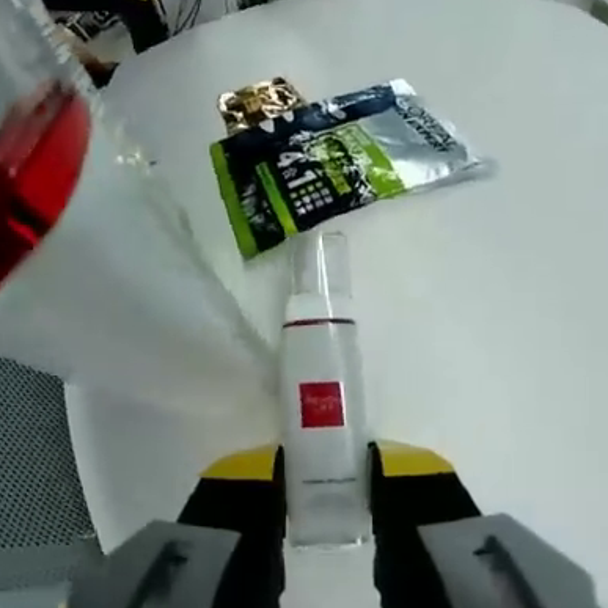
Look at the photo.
I'd like to know the width of the slim white bottle at pixel column 324, row 395.
approximately 3 cm
Looking at this photo, what's the depth of the gold sachet at pixel column 253, row 101?
approximately 23 cm
What distance separates the gold sachet at pixel column 253, row 101 from the white table at pixel column 586, row 285?
approximately 27 cm
